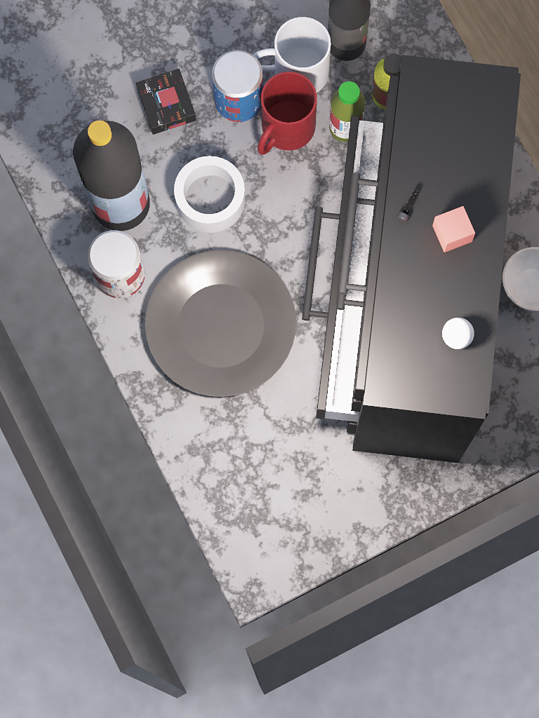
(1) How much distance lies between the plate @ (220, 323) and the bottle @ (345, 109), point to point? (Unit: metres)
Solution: About 0.36 metres
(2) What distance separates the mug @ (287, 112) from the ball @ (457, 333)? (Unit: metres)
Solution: About 0.61 metres
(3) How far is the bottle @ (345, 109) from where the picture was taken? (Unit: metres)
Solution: About 2.51 metres
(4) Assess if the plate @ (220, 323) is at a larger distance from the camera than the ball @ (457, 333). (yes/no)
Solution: Yes
